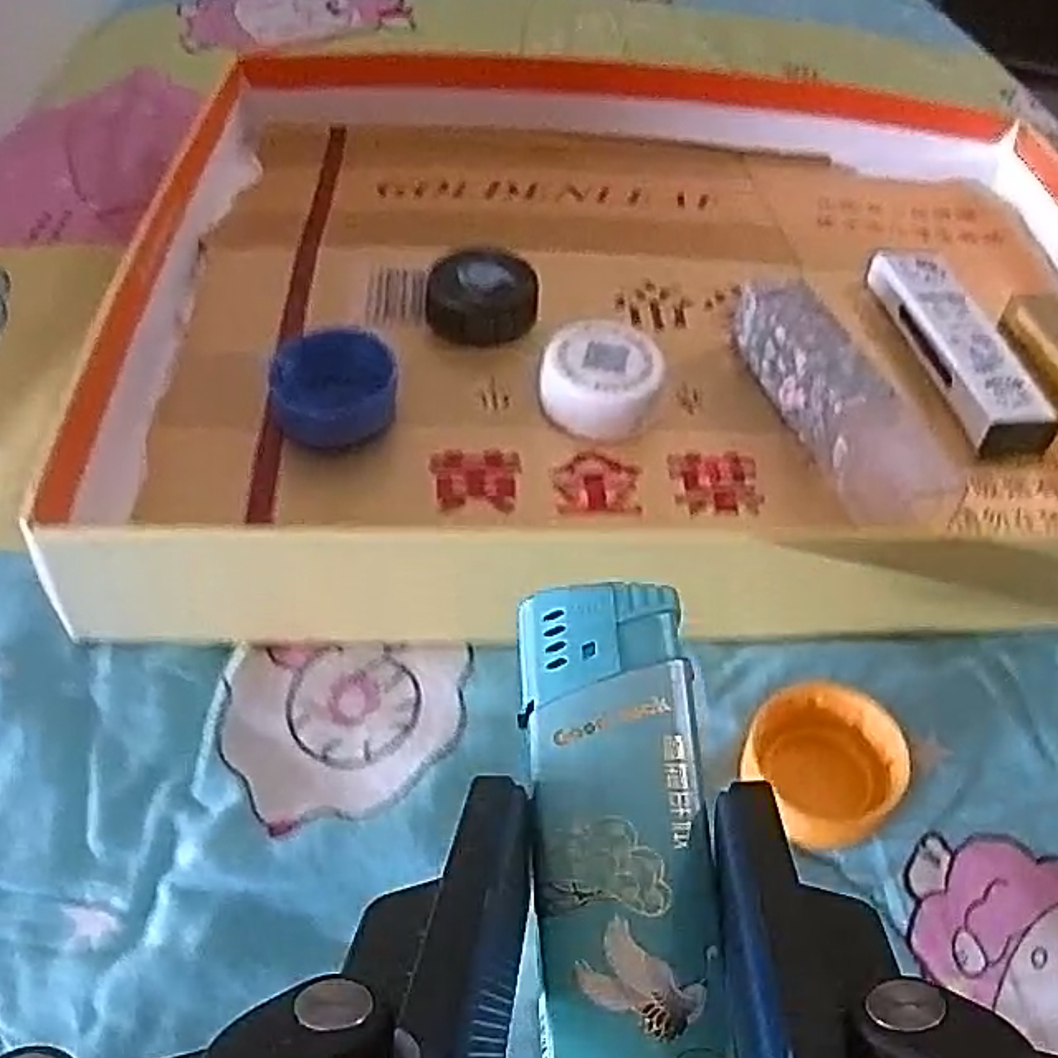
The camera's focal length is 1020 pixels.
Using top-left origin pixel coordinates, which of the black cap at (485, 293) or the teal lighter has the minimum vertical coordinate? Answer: The black cap.
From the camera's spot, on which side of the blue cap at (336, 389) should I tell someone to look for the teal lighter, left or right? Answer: Right.
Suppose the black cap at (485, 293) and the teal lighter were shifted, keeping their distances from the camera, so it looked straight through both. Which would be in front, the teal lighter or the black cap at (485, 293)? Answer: The teal lighter.
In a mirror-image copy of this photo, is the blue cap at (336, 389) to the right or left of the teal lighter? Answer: Right.
